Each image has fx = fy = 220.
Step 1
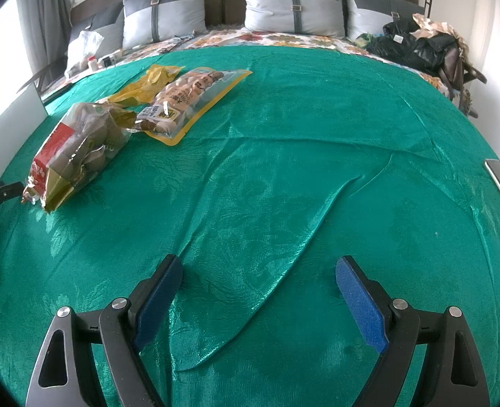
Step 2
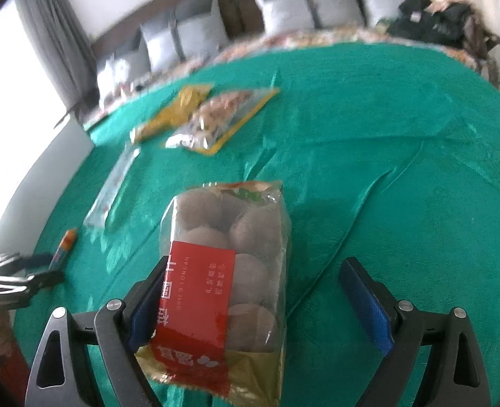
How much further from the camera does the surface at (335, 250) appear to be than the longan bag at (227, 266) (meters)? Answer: approximately 0.04 metres
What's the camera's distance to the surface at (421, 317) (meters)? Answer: approximately 0.05 metres
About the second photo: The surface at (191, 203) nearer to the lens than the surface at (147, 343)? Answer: no
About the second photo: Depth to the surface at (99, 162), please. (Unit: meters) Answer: approximately 0.34 metres
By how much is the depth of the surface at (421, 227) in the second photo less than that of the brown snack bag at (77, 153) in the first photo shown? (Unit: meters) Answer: 0.03 metres
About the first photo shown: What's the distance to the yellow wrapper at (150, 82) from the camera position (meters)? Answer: approximately 0.25 metres
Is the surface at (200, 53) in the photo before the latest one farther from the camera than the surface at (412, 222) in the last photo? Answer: yes
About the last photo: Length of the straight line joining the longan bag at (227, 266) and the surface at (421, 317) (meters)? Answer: approximately 0.08 metres
